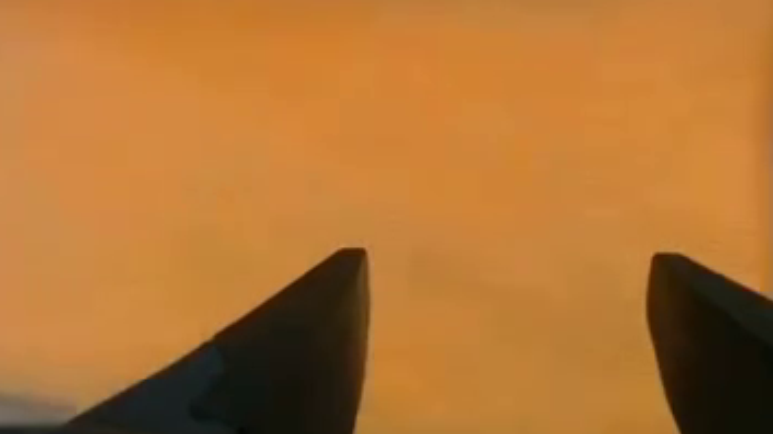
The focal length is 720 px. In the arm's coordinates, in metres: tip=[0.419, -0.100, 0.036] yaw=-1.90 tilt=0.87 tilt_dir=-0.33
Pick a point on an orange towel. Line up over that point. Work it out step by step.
Orange towel: pixel (189, 33)
Going straight down, the gripper lands at: (488, 376)
Error right in the image ≈ -0.076 m
Error up in the image ≈ 0.087 m
Image right, in the arm's axes = (cos(yaw), sin(yaw)) = (cos(-1.90), sin(-1.90)) = (-0.323, -0.946)
Image up, in the arm's axes = (-sin(yaw), cos(yaw)) = (0.946, -0.323)
Move = error right × image right + error up × image up = -0.076 × (-0.323, -0.946) + 0.087 × (0.946, -0.323) = (0.107, 0.044) m
Target = tip + move = (0.419, -0.100) + (0.107, 0.044) = (0.526, -0.056) m
Distance to move = √(0.107² + 0.044²) = 0.116 m
Lined up before the move (within 0.02 m)? 0.116 ≥ 0.02, so no
